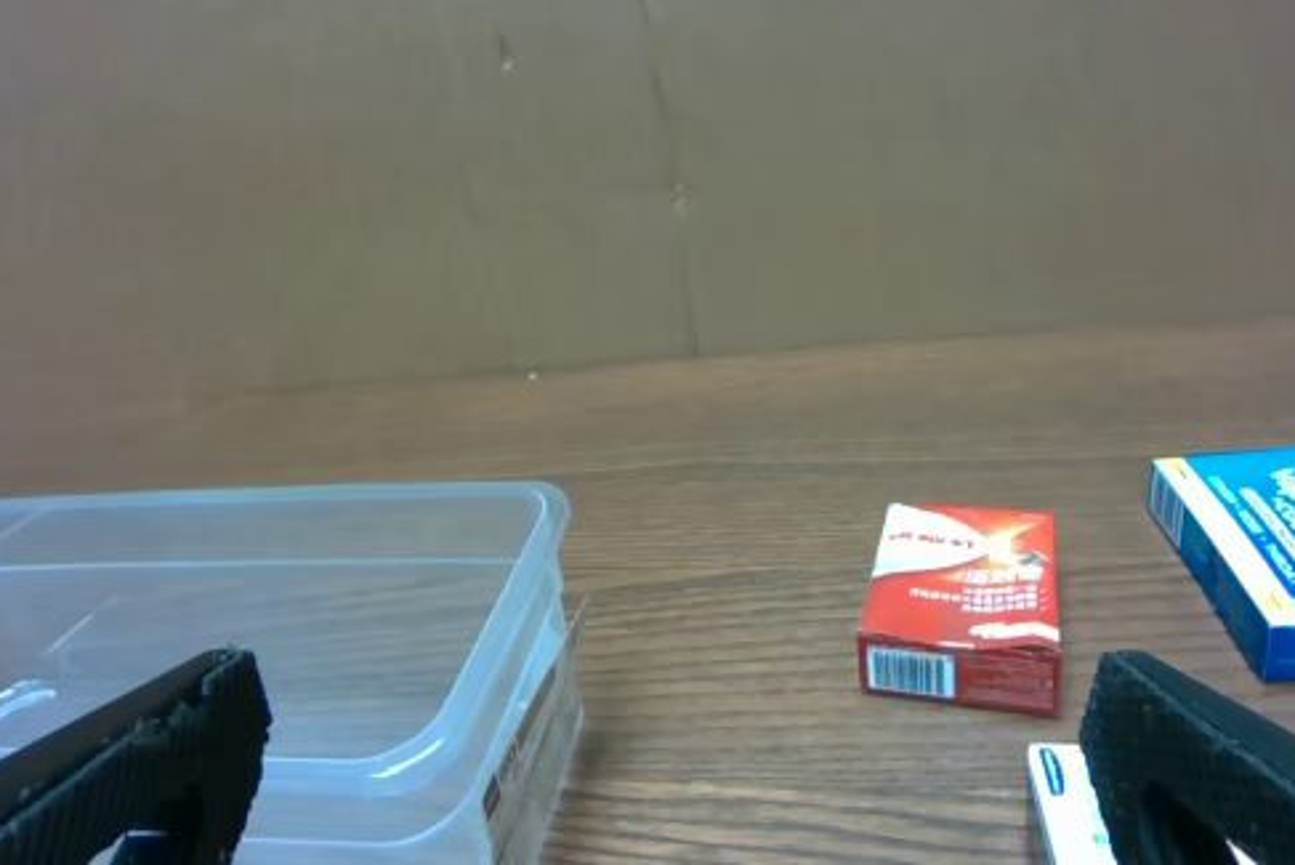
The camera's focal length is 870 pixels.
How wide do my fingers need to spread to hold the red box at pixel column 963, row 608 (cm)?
About 6.7 cm across.
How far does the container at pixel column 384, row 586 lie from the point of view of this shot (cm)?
It's roughly 35.7 cm from the lens.
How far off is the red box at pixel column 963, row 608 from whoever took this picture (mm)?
Depth: 323 mm.
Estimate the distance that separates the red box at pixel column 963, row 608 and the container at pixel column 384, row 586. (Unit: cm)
It's about 23.1 cm.
